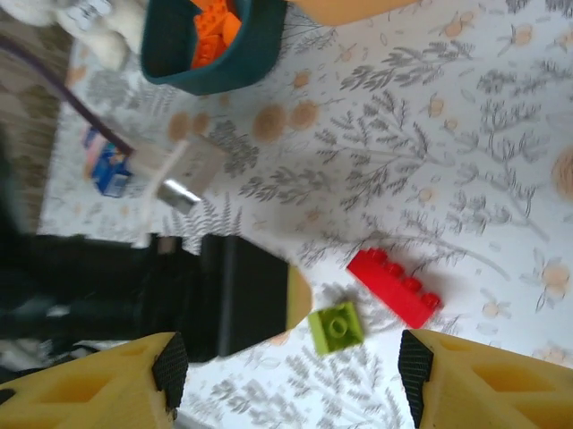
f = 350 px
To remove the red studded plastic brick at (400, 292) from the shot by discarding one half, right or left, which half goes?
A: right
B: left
A
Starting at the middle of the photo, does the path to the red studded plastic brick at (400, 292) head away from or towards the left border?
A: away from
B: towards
A
